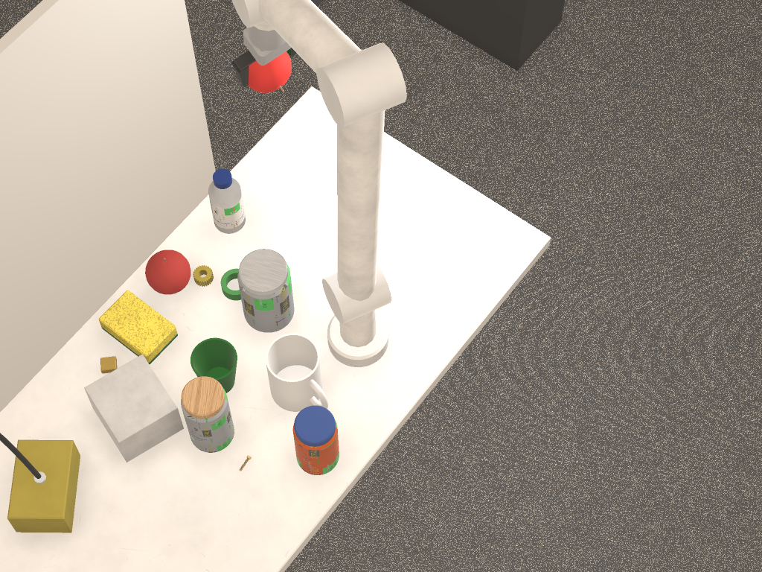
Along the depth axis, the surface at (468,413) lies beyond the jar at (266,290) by 1.01 metres.
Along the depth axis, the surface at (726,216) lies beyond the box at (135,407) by 1.27 metres.
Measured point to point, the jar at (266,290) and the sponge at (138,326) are 0.23 metres apart.
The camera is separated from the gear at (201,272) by 2.39 metres.
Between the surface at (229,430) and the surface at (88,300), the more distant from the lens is the surface at (88,300).
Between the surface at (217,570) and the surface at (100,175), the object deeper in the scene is the surface at (100,175).
